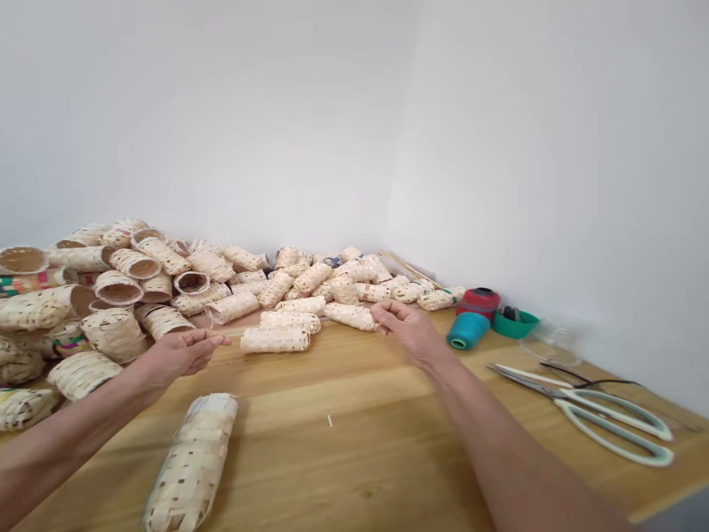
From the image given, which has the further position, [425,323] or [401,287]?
[401,287]

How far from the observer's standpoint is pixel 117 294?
37.9 cm

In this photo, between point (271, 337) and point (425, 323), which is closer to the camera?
point (425, 323)

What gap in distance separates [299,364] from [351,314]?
0.155 meters

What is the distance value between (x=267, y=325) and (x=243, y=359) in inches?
3.25

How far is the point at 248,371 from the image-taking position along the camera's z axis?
0.339 metres

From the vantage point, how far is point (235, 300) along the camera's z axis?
1.530 ft

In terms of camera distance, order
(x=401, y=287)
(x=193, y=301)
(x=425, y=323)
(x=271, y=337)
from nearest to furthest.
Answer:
(x=425, y=323)
(x=271, y=337)
(x=193, y=301)
(x=401, y=287)

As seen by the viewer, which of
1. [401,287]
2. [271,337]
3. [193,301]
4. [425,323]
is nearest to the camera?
[425,323]

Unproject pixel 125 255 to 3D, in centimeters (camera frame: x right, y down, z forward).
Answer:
(-45.2, -2.9, 38.5)

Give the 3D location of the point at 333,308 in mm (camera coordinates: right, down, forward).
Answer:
(-46, 119, 489)

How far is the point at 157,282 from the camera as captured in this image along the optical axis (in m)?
0.415

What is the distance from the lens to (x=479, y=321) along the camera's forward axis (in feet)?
1.603

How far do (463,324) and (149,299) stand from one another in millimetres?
637

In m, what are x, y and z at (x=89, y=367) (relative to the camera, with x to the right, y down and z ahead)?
(-0.358, 0.184, 0.253)

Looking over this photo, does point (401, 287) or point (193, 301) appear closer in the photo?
point (193, 301)

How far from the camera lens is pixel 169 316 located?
372mm

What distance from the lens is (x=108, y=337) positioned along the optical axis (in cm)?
29.3

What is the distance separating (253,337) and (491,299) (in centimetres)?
47.2

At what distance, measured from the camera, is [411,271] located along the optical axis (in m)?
0.759

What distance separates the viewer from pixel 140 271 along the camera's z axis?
414 mm

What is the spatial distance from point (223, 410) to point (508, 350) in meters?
0.471

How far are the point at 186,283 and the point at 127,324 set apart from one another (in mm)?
222
